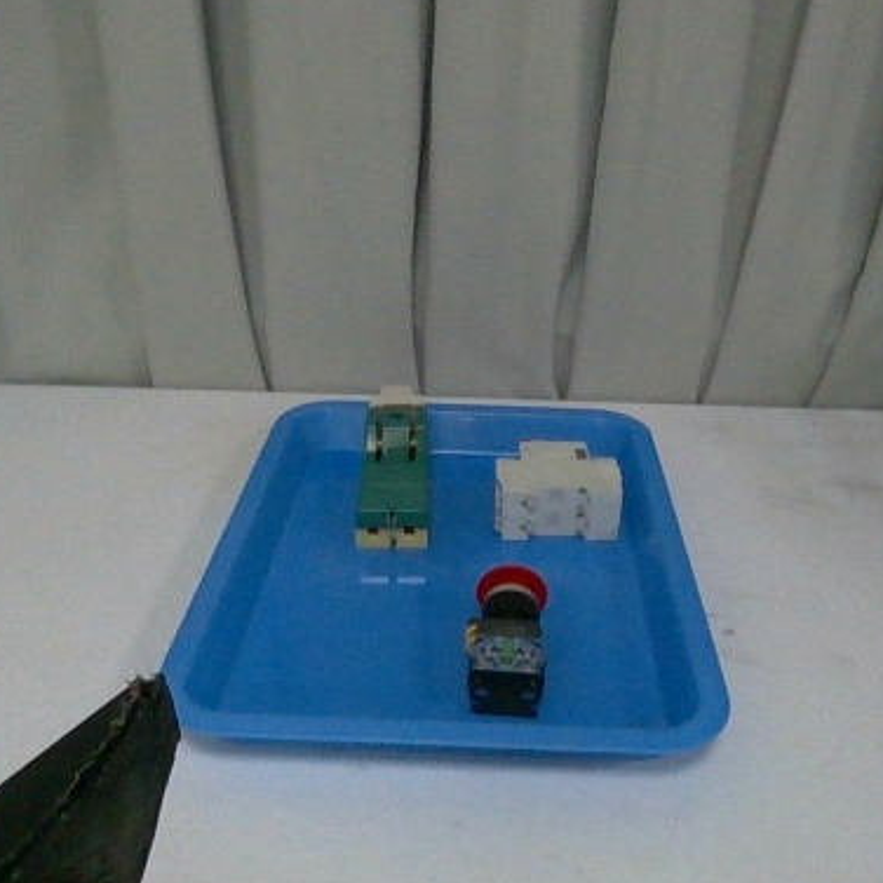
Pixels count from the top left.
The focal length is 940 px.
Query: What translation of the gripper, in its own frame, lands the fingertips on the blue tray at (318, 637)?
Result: 3.2 inches left, 9.9 inches down, 12.7 inches forward
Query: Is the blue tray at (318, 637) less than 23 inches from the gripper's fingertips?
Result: yes
